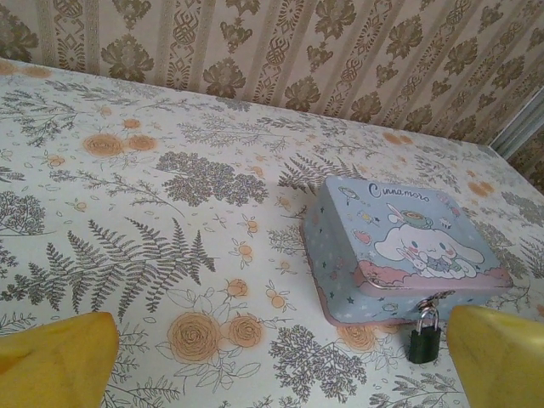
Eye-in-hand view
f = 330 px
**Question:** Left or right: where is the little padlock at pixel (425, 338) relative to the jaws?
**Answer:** The answer is right.

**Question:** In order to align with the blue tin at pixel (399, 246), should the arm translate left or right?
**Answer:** I'd say right.

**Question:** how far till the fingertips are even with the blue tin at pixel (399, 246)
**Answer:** 18.0 centimeters along the approach axis.

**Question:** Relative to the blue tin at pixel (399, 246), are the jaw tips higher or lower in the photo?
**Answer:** In the photo, the jaw tips appear lower than the blue tin at pixel (399, 246).

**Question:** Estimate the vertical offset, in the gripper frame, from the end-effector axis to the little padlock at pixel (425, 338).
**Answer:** It's 16.4 centimeters down in the gripper's frame.

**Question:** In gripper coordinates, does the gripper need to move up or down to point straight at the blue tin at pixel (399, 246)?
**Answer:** Shift down.

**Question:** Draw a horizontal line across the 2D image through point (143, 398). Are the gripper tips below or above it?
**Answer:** The gripper tips appear above point (143, 398) in the 2D image.

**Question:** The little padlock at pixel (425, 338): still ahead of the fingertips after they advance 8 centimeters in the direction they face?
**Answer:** yes

